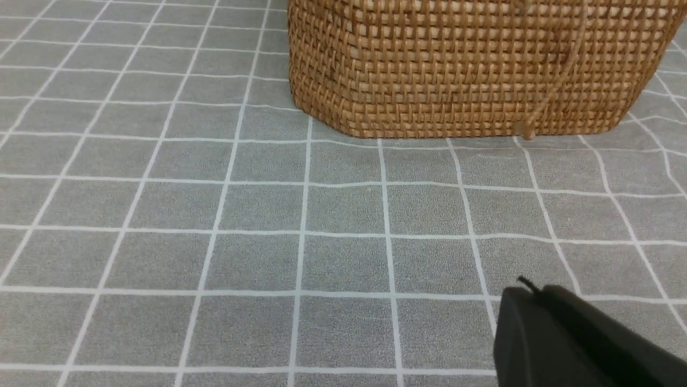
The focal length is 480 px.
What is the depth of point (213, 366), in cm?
20.0
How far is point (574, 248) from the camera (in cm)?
25.9
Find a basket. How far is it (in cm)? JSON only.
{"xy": [416, 69], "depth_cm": 28.1}
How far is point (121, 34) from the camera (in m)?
0.39
